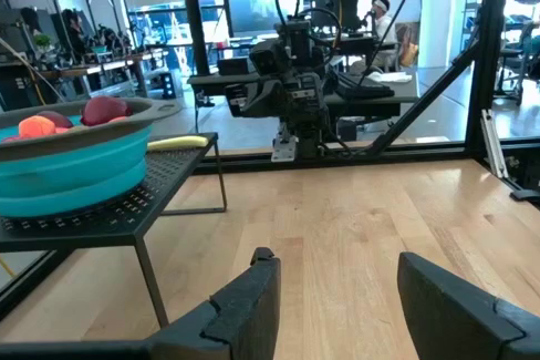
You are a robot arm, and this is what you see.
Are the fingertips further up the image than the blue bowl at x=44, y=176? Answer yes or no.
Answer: no
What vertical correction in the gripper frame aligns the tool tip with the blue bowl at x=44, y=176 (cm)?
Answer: 2.2 down
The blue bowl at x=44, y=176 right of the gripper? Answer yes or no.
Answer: no
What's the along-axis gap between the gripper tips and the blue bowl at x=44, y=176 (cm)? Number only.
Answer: 17.7
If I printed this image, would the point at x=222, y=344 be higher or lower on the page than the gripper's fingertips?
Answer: lower
